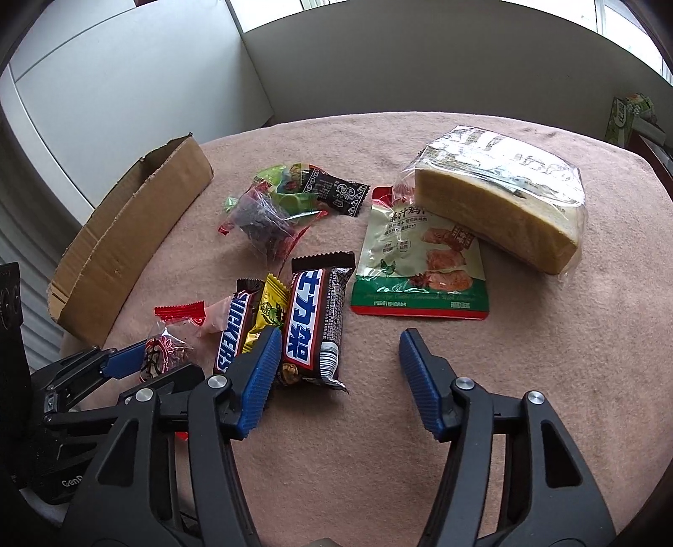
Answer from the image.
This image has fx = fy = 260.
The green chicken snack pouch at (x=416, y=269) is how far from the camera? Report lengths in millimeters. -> About 139 millimeters from the camera.
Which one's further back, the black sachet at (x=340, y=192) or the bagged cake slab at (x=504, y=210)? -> The black sachet, I'd say.
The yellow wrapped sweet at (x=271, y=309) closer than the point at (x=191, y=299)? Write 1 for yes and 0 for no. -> 1
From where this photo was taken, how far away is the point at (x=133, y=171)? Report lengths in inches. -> It's 11.4 inches away.
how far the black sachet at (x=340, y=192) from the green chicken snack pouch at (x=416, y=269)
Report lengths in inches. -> Roughly 3.3 inches.
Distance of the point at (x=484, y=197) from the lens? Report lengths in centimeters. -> That's 11.9 centimeters.
